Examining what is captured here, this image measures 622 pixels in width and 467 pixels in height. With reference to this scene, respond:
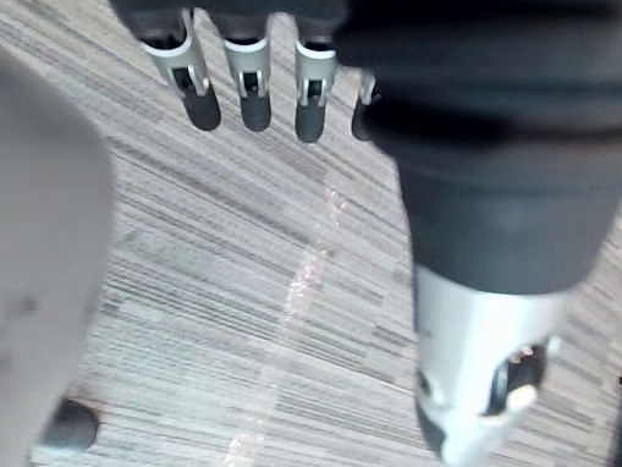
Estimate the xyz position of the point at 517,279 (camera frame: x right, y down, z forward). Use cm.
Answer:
(5.0, 1.1, 9.2)

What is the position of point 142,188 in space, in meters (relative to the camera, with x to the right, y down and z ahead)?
(-0.251, -0.066, 0.541)

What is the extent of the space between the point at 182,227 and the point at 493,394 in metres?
0.529

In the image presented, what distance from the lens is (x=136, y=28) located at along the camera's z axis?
104 mm

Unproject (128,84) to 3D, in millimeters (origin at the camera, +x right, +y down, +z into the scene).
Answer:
(-260, -212, 516)

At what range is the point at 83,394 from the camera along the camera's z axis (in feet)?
1.765

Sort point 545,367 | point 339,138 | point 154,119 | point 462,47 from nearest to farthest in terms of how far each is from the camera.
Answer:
point 462,47 → point 545,367 → point 154,119 → point 339,138

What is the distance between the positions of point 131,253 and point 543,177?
0.569 metres

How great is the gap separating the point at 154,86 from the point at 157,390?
46.6 centimetres

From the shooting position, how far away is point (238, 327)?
62.7cm

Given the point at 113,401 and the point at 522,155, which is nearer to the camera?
the point at 522,155

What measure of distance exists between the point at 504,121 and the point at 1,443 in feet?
0.451

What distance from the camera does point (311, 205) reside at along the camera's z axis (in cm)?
66.2

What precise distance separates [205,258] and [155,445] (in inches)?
11.94

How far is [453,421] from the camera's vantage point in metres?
0.123

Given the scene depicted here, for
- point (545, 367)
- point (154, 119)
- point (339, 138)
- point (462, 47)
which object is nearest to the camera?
point (462, 47)

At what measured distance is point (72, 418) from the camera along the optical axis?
1.701ft

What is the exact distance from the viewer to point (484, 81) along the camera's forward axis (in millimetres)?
63

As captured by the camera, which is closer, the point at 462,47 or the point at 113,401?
the point at 462,47

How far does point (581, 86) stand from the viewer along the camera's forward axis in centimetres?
6.2

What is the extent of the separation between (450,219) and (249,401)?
64.9 centimetres

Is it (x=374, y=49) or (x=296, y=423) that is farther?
(x=296, y=423)

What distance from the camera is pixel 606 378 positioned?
1046mm
